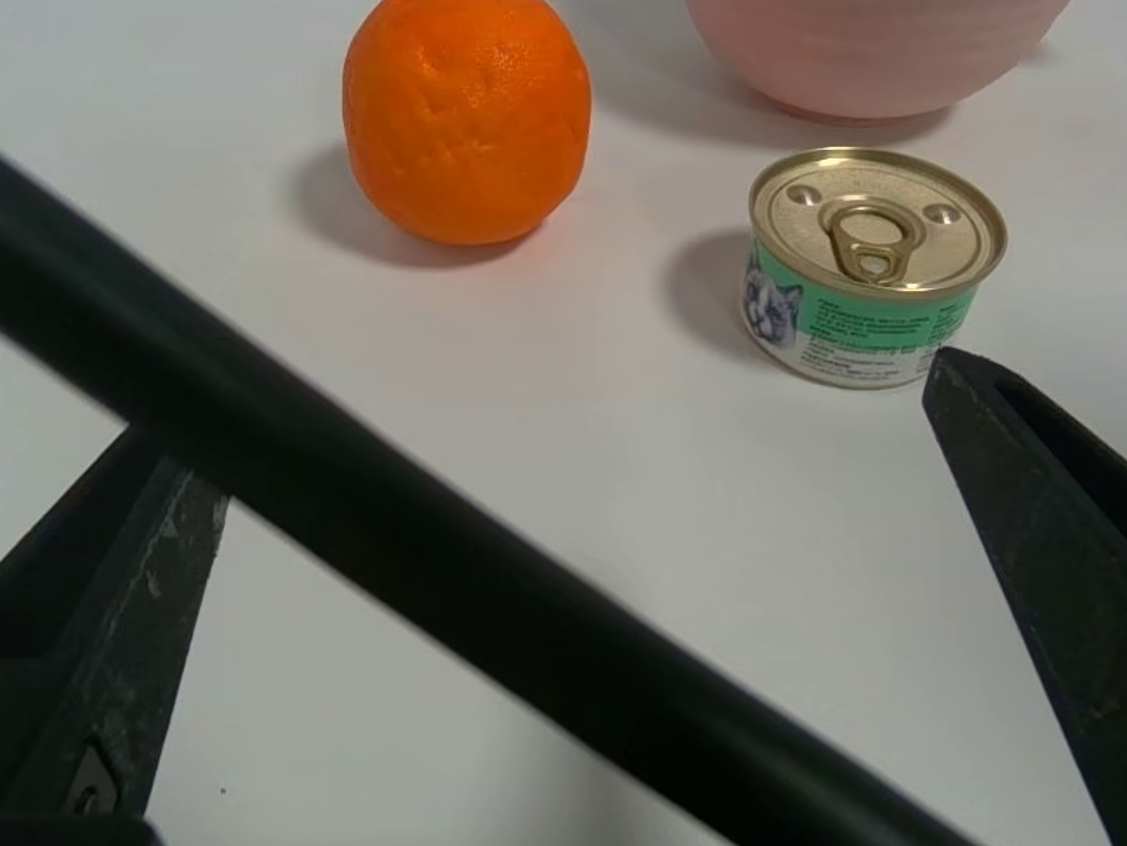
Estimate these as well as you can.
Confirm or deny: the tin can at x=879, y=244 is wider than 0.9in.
Yes.
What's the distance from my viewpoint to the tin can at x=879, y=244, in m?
0.237m.
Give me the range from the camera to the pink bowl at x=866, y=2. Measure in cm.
27.7cm.
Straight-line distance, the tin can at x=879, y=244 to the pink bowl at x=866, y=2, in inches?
3.6in.
